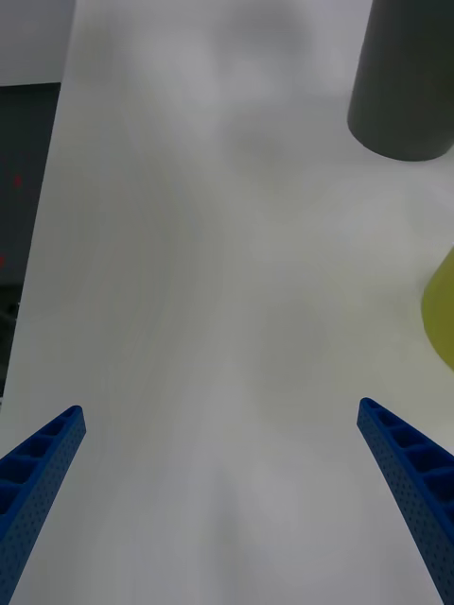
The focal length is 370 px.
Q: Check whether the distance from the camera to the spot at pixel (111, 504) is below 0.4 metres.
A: yes
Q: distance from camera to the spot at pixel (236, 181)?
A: Depth: 0.492 metres.
